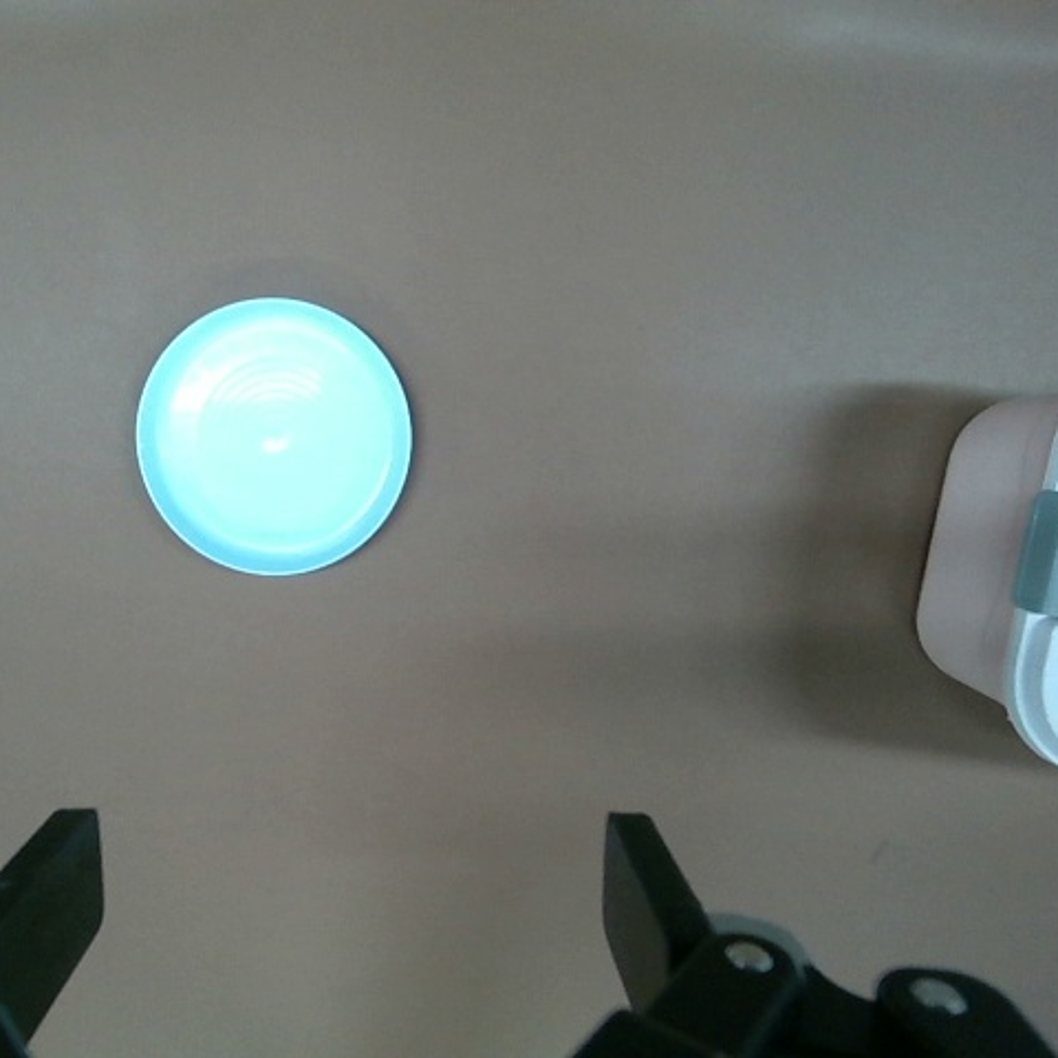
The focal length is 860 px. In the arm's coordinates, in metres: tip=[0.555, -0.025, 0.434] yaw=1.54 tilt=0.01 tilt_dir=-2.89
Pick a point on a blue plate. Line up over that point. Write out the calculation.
Blue plate: pixel (274, 435)
Going straight down, the gripper lands at: (394, 579)
Gap right in the image ~ -0.081 m
Gap up in the image ~ 0.101 m
Image right, in the arm's axes = (cos(yaw), sin(yaw)) = (cos(1.54), sin(1.54)) = (0.031, 1.000)
Image up, in the arm's axes = (-sin(yaw), cos(yaw)) = (-1.000, 0.031)
Move = gap right * image right + gap up * image up = -0.081 * (0.031, 1.000) + 0.101 * (-1.000, 0.031) = (-0.104, -0.078) m
Target = tip + move = (0.555, -0.025) + (-0.104, -0.078) = (0.451, -0.103) m
Distance to move = sqrt((-0.104)**2 + (-0.078)**2) = 0.130 m
Lined up before the move (within 0.02 m)? 0.130 >= 0.02, so no
